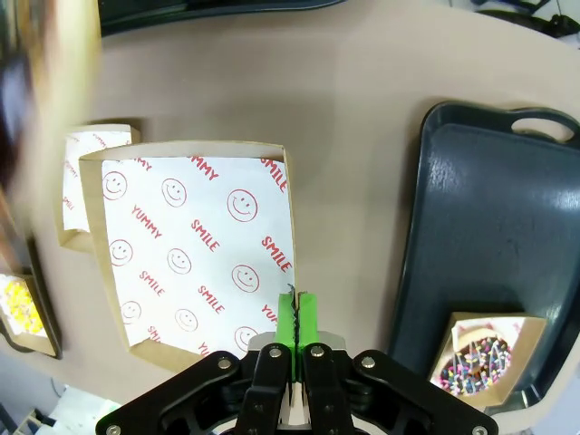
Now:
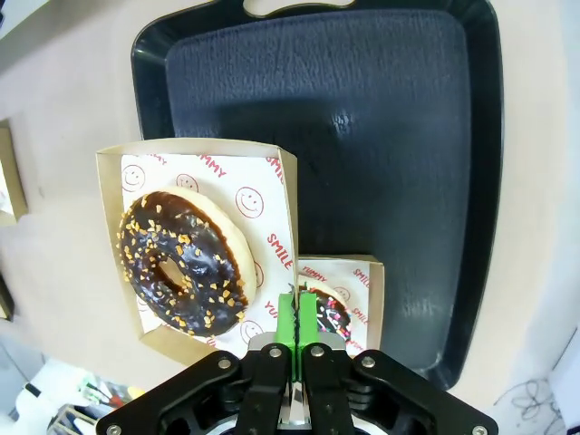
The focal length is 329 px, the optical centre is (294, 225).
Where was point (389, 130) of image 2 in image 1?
[559, 230]
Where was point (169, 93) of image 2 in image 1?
[427, 168]
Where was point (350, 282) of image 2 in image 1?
[509, 330]
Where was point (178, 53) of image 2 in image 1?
[445, 135]
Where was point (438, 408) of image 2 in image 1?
on the gripper
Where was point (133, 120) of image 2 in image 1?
[378, 180]
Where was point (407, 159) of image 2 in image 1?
[561, 249]
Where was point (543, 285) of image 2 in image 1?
out of view
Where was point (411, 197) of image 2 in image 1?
[556, 273]
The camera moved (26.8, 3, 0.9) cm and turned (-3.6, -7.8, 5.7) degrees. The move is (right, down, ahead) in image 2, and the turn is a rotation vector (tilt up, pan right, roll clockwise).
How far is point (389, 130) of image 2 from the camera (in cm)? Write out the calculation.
Same point in image 1: (559, 230)
Lens distortion: too large to triangulate
Depth ≈ 23.9 cm
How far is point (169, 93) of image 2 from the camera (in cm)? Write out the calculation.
Same point in image 1: (427, 168)
Lens distortion: too large to triangulate
Depth ≈ 25.9 cm
